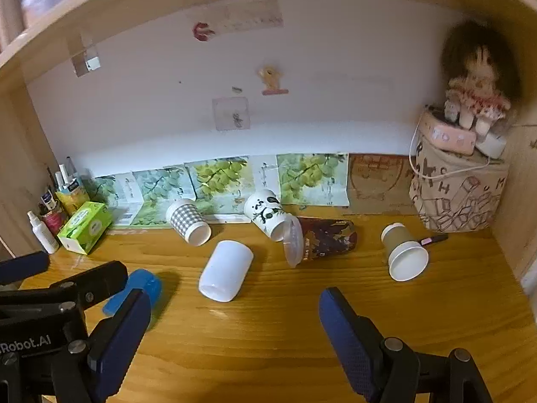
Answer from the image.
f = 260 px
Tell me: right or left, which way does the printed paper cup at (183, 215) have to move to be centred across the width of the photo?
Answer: right
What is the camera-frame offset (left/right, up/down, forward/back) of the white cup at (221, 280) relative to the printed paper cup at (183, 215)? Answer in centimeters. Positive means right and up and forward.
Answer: (8, -10, -12)
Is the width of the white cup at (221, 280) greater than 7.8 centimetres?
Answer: No
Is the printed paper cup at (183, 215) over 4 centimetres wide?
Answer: Yes
